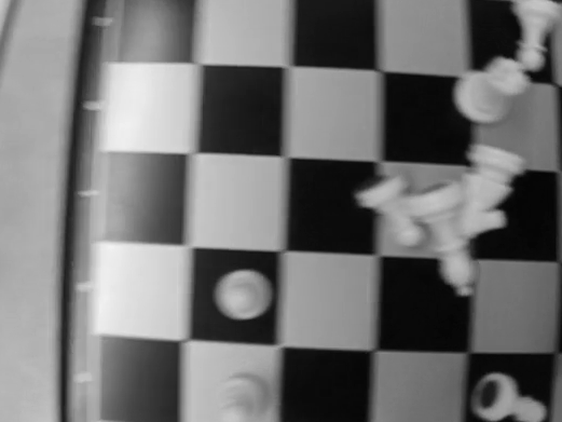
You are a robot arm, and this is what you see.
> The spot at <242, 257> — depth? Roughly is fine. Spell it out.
Eighteen centimetres.
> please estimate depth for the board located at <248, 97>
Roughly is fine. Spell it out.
Nineteen centimetres.
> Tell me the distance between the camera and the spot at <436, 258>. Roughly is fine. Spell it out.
Eighteen centimetres.
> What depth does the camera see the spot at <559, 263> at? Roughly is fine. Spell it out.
Eighteen centimetres.
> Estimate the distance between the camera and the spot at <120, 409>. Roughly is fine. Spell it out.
Eighteen centimetres.
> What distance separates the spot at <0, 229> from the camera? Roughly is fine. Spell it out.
Twenty centimetres.
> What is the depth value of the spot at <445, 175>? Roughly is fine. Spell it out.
Eighteen centimetres.
